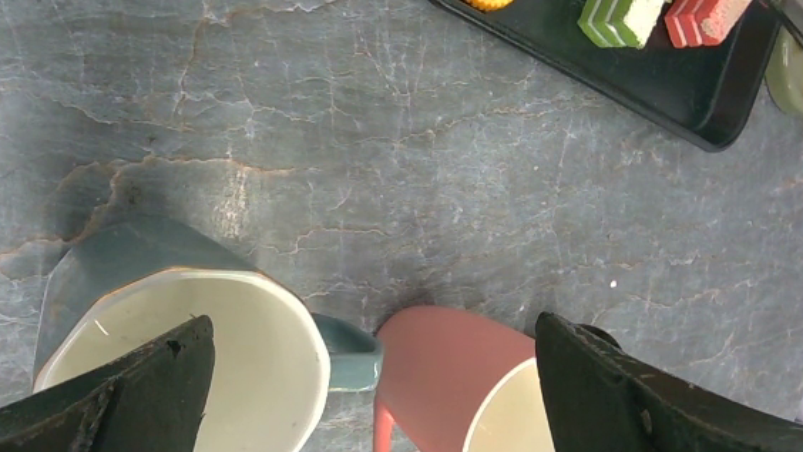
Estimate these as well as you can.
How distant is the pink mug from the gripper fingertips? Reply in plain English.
The straight-line distance between the gripper tips and the pink mug is 119 mm.
